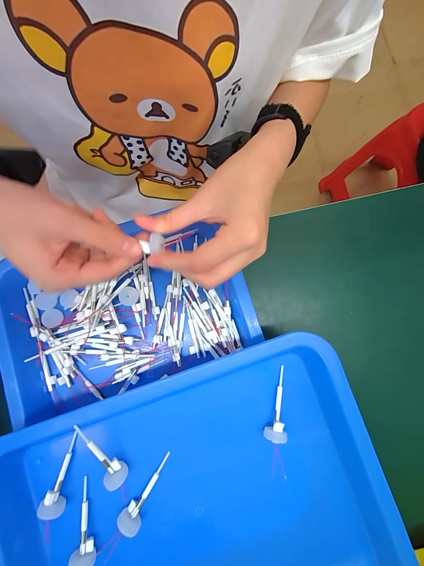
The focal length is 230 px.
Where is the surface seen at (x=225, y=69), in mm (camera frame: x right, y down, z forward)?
(11, -181, 199)

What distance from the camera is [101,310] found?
0.851 feet

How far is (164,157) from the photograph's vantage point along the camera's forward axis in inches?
12.24

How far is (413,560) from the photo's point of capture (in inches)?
7.67

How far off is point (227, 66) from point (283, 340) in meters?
0.242

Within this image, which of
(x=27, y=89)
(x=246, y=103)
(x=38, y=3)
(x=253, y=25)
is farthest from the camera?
(x=246, y=103)

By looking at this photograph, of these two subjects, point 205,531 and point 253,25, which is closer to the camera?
point 253,25

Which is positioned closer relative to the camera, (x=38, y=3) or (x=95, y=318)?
(x=38, y=3)

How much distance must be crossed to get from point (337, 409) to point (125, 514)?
213 millimetres

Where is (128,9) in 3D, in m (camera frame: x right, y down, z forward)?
(-0.056, -0.185, 0.158)

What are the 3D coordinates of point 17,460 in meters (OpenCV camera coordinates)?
(-0.177, 0.162, 0.214)

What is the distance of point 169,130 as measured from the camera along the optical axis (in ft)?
0.857

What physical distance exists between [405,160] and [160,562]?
101.5cm

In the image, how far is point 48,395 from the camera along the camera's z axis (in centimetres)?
25.5

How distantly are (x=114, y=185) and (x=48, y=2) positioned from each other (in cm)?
20.5

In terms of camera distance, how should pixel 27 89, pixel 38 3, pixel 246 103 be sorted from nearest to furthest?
pixel 38 3 → pixel 27 89 → pixel 246 103

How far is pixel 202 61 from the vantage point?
18.8cm

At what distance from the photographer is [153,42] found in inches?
6.90

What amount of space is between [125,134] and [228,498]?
1.280ft

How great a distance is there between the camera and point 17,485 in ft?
0.691

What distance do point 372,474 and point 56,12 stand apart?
16.60 inches

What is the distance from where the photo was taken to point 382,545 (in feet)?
0.668

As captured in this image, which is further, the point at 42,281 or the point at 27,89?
the point at 27,89
